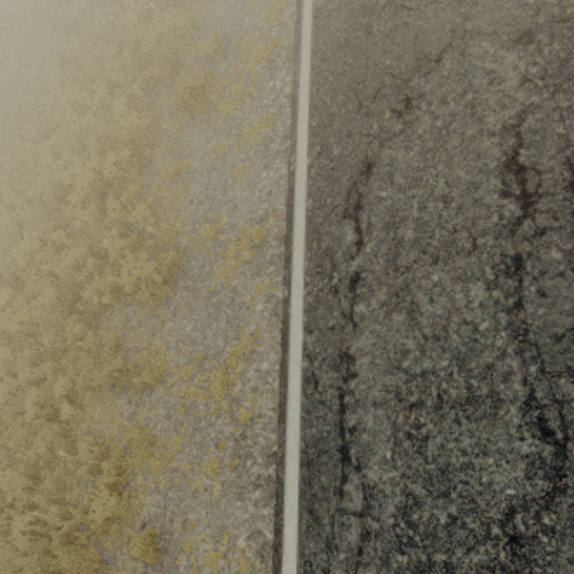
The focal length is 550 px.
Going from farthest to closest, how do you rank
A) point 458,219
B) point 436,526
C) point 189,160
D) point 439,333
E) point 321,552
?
1. point 189,160
2. point 458,219
3. point 439,333
4. point 321,552
5. point 436,526

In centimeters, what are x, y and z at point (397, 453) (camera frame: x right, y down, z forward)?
(104, 162, 533)

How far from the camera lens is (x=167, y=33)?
10910mm

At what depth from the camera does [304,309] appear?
6745mm

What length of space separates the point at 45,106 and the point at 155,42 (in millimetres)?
3931

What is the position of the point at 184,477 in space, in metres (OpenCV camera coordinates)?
(-1.27, 2.39, 6.54)

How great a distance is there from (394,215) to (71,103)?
8672 millimetres

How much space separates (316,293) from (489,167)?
2185mm

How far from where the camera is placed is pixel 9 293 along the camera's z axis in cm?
1017

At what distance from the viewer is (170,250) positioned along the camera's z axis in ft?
27.4

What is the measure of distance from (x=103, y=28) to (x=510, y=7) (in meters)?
9.49

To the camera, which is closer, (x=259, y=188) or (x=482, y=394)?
(x=482, y=394)

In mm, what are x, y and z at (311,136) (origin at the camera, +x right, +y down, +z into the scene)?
(264, -1975, 8114)

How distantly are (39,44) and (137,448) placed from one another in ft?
39.8

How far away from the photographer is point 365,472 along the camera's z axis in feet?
17.7

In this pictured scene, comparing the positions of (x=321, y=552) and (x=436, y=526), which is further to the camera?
(x=321, y=552)

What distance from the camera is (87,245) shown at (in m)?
9.77

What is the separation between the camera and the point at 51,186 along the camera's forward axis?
11281mm

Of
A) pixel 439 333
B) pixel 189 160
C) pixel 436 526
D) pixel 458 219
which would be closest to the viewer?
pixel 436 526

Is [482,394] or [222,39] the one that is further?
[222,39]

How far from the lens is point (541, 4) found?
281 inches

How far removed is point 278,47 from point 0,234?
6.40 metres

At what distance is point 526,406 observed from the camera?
5022 mm
